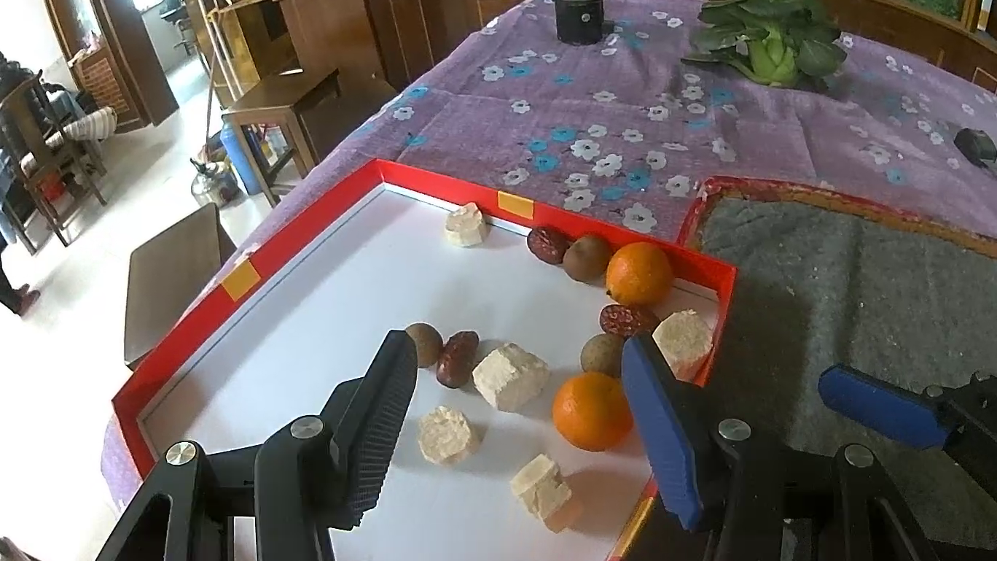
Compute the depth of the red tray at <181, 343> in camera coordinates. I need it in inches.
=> 8.5 in, roughly.
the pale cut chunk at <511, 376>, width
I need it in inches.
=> That'd be about 1.1 in.
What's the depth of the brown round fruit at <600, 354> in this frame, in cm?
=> Roughly 19.2 cm.
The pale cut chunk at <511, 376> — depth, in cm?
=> About 17.7 cm.
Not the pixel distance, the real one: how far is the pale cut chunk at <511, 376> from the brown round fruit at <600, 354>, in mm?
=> It's about 42 mm.
